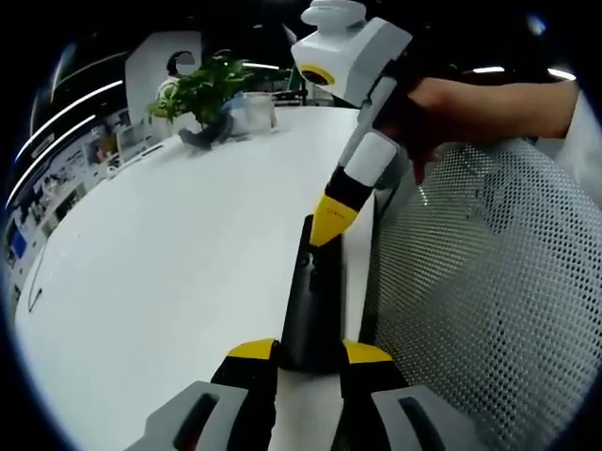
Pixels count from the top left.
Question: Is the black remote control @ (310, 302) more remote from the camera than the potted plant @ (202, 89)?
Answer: No.

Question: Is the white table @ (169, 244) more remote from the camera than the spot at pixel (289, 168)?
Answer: No.

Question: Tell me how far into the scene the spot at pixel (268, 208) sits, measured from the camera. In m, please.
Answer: 0.246 m.

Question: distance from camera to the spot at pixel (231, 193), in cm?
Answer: 27.9 cm.

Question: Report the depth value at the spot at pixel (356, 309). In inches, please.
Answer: 5.8 in.

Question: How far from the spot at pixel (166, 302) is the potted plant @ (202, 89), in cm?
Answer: 60.6 cm.

